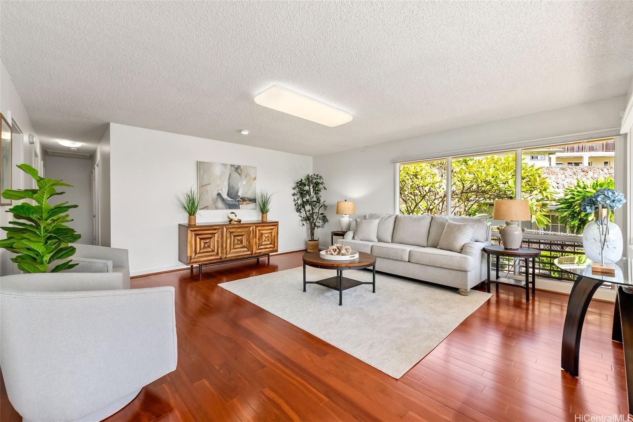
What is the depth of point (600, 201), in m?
2.172
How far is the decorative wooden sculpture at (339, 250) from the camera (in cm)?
364.8
